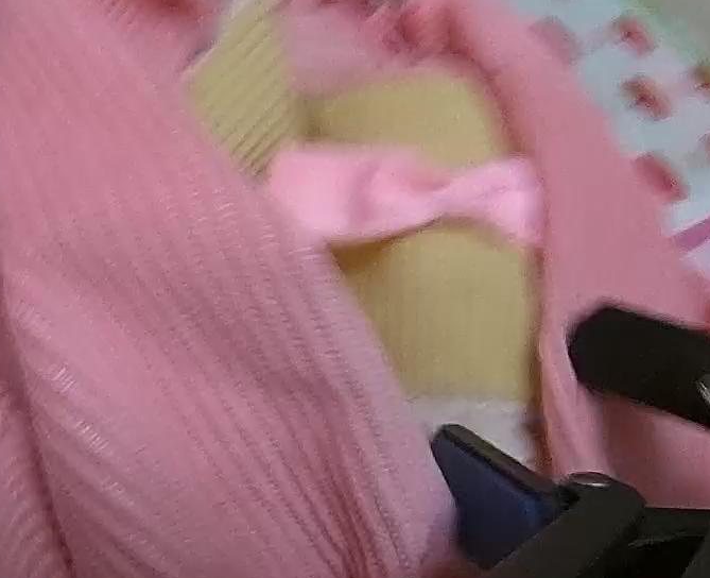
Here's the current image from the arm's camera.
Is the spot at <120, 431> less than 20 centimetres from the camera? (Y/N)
Y
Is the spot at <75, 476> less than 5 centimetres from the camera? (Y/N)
N
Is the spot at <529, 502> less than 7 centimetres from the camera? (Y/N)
N
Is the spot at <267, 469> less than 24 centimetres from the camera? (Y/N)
Y
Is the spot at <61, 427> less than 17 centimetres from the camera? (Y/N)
Y
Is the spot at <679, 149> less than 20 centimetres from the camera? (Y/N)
N
